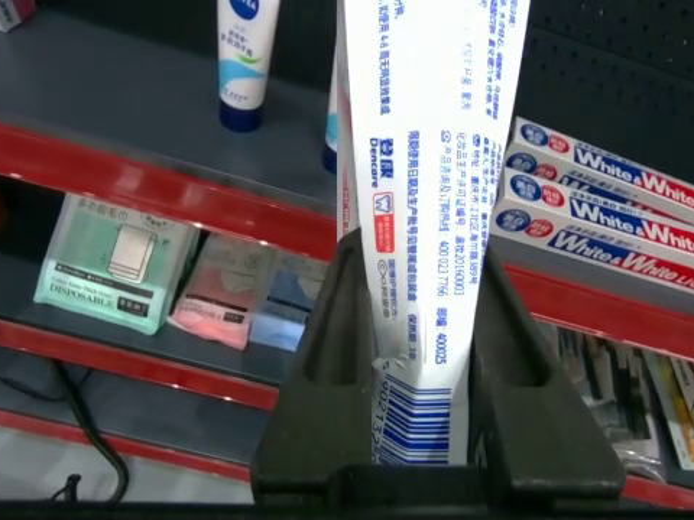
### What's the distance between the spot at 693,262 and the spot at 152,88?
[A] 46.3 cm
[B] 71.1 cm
A

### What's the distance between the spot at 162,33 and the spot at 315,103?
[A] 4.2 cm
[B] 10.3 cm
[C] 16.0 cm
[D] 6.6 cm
C

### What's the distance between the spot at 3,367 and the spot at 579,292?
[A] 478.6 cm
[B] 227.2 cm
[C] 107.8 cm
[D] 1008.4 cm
C

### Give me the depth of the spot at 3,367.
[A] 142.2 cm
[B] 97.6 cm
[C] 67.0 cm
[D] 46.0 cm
B

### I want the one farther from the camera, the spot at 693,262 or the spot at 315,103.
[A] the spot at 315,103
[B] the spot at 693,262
A

